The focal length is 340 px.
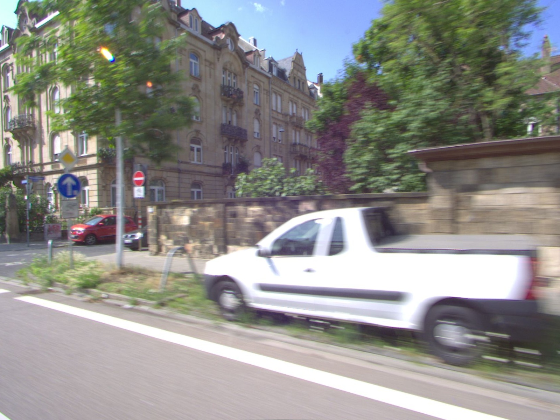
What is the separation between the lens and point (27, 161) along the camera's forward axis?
3095cm

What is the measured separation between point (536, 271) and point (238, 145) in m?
33.0

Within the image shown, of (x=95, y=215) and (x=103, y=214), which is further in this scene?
(x=95, y=215)

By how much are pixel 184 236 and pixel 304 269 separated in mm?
7880

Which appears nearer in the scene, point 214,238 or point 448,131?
point 448,131

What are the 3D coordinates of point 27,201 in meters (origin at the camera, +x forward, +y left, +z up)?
(19.78, 14.50, 0.50)

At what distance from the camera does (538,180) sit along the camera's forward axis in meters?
6.27

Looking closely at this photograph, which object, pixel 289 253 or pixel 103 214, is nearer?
pixel 289 253

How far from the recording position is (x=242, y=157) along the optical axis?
3499 cm

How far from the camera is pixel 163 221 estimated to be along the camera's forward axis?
11823 millimetres

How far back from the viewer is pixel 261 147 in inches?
1512

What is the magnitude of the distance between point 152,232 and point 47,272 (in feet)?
14.3

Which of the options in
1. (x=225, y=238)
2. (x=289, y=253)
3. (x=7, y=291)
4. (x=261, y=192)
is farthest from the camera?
(x=261, y=192)

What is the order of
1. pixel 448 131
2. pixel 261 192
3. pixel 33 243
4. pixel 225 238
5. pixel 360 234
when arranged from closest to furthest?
pixel 360 234, pixel 448 131, pixel 225 238, pixel 261 192, pixel 33 243

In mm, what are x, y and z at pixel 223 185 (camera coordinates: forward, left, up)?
(32702, 5390, 2200)

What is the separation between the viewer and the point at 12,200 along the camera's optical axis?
1894cm

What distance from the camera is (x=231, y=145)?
111 ft

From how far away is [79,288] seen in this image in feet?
23.0

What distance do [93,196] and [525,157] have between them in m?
25.8

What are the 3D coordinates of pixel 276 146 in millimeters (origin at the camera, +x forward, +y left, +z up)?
(40740, 405, 7208)

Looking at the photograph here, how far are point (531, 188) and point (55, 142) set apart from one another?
1274 inches

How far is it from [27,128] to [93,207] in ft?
41.7

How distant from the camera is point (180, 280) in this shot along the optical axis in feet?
24.5
